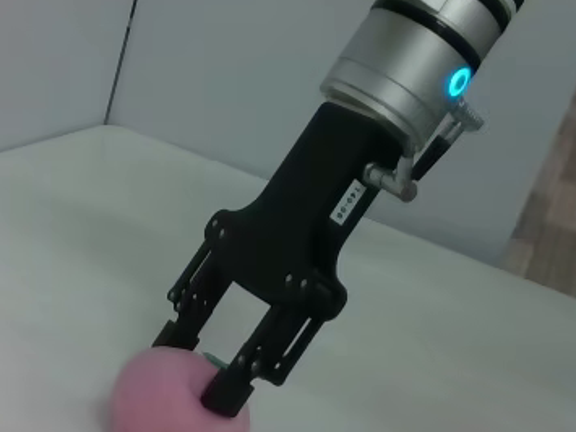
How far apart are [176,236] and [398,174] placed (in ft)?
0.986

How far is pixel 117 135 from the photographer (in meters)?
0.869

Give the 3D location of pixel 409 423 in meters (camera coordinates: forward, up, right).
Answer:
(0.539, -0.111, 0.065)

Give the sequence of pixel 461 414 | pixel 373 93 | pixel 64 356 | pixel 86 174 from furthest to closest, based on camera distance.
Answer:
pixel 86 174 → pixel 461 414 → pixel 64 356 → pixel 373 93

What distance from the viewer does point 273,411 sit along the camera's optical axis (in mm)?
504

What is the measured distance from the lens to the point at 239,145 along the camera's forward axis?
34.41 inches

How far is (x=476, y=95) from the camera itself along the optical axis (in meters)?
0.813

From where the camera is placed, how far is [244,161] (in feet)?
2.876

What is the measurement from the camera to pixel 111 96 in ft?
2.894

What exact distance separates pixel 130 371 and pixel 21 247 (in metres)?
0.195

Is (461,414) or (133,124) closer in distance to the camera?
(461,414)

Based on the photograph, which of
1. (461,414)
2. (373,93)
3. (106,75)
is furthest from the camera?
(106,75)

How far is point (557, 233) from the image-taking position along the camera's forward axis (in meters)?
2.763

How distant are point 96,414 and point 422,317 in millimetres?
293

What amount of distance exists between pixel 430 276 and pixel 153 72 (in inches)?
12.16

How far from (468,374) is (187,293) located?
0.245 meters

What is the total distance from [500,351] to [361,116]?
31.0 cm

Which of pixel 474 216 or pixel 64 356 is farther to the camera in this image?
pixel 474 216

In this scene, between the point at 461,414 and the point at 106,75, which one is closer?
the point at 461,414

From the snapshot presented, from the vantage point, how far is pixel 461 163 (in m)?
0.829

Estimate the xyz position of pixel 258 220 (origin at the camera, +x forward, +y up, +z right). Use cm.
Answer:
(41.7, -0.2, -1.2)

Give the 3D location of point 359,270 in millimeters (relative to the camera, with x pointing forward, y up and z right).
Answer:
(731, -40, 52)

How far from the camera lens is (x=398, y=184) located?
1.360ft
